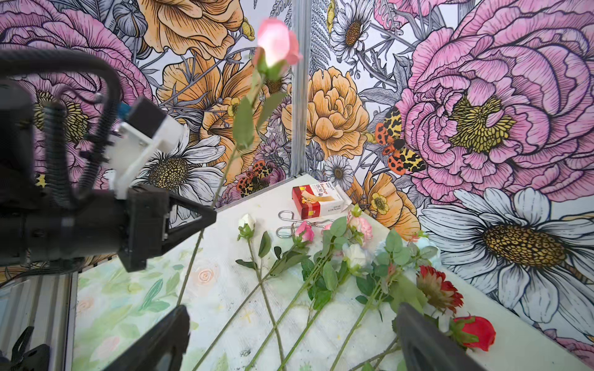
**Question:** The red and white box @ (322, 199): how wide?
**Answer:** 102 millimetres.

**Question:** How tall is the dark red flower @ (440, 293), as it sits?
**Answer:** 82 millimetres.

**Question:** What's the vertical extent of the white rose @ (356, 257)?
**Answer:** 63 millimetres.

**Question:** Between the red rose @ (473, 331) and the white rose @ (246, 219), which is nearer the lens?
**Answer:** The red rose.

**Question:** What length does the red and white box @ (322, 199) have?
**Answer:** 165 millimetres.

